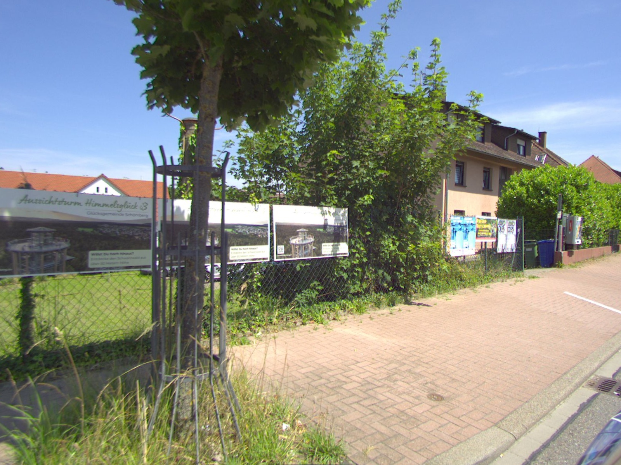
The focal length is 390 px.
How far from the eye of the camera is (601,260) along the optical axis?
15.9 metres

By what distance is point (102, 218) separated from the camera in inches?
142

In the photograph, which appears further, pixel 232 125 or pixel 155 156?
pixel 232 125

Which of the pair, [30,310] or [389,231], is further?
[30,310]

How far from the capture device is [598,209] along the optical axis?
16.3 meters

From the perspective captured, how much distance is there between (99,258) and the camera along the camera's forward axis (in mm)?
3578

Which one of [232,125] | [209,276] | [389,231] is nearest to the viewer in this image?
[232,125]

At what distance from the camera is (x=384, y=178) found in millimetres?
6885

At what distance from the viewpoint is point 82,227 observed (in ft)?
11.6

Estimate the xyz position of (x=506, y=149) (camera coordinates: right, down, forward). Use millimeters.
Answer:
(13319, -5439, 25962)

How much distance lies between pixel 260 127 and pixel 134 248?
188cm

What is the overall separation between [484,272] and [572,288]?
196 centimetres

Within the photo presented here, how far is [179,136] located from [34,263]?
198cm

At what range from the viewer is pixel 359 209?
6.35m

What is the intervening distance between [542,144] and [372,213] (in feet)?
129

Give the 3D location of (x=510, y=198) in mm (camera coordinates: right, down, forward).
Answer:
(9090, -1463, 17383)

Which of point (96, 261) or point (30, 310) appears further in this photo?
point (30, 310)

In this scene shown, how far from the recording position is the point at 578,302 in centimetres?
745

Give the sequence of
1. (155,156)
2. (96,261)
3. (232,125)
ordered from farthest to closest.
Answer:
1. (96,261)
2. (232,125)
3. (155,156)

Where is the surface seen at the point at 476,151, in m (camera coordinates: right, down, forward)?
(9.67, -4.54, 22.29)

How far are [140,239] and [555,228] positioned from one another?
675 inches

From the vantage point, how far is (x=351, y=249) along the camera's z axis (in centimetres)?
609

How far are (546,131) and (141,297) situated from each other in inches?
1567
